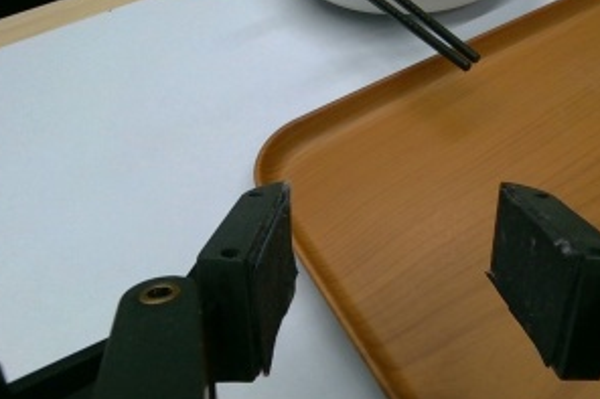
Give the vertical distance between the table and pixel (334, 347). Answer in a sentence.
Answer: Its height is 0.00 m.
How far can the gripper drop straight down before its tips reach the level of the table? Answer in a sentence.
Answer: I'd estimate 0.06 m.
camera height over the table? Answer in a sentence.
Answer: It's 0.16 m up.
